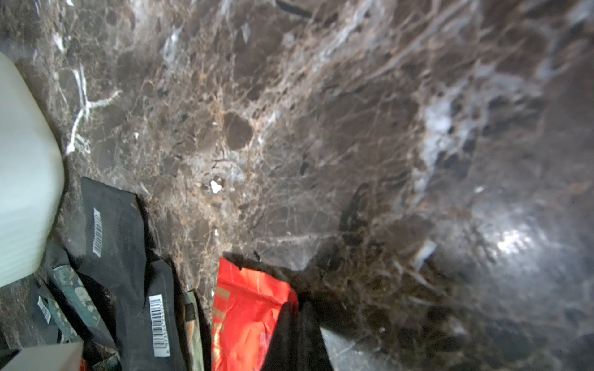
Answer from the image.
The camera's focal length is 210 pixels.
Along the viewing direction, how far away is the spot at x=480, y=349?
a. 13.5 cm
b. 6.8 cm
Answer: b. 6.8 cm
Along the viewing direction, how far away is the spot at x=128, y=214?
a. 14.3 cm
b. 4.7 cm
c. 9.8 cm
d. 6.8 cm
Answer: a. 14.3 cm
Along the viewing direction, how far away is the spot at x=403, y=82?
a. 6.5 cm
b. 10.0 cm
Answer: a. 6.5 cm
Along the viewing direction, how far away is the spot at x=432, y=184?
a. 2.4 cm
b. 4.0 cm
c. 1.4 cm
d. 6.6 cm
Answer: d. 6.6 cm
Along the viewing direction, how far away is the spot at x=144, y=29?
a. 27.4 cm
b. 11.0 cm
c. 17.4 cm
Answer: b. 11.0 cm
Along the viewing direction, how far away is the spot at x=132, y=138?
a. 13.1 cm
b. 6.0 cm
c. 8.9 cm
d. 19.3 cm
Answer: a. 13.1 cm
